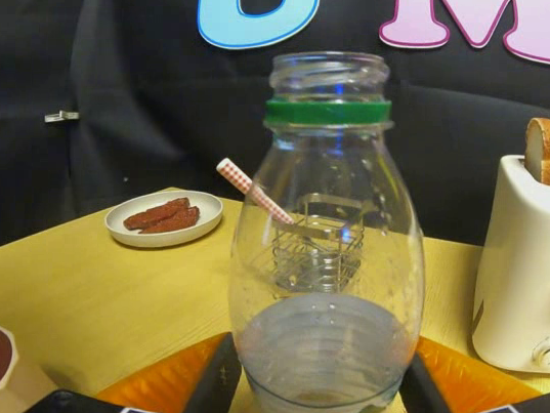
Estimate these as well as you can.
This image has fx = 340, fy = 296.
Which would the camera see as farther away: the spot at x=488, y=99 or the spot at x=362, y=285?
The spot at x=488, y=99.
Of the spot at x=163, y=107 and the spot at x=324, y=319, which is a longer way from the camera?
The spot at x=163, y=107.
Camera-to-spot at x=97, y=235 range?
52.1 cm.
